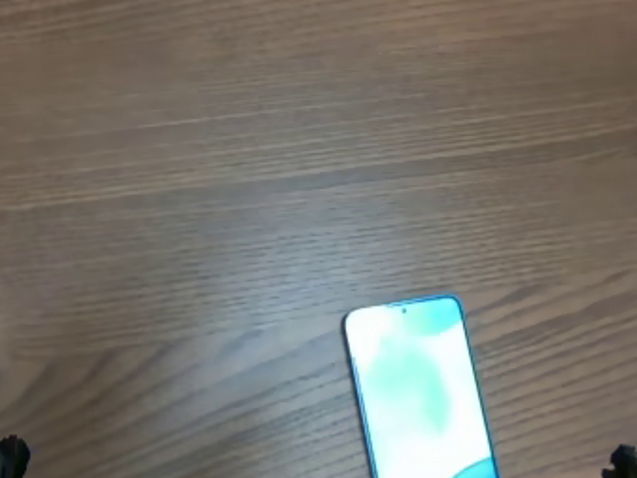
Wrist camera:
<question>How far from the camera would you say the phone @ column 428, row 435 is? Measure in inches. A rough figure will do. Just the number.</question>
<answer>14</answer>
<question>Say whether point column 307, row 412 is located less than 23 inches from the camera that shot this.</question>
<answer>yes</answer>
<question>Does point column 375, row 312 or point column 414, row 57 sit farther from the camera?</question>
<answer>point column 414, row 57</answer>
<question>Tell me the distance from the camera to point column 361, row 118. Measure in inches. A rough figure will do. Just the number.</question>
<answer>16</answer>
<question>So how far is point column 241, row 278 from point column 464, row 390? Measure in inches. A rough figure will do. Just the number.</question>
<answer>6</answer>
<question>Find the depth of point column 241, row 278. Measure in inches. A rough figure will do. Just the number.</question>
<answer>15</answer>
<question>Estimate depth: point column 305, row 68. Measure in inches. A rough figure will do. Just the number.</question>
<answer>16</answer>
<question>So how far away from us is point column 464, row 390 in this picture? Measure in inches. A rough figure will do. Just the number.</question>
<answer>14</answer>
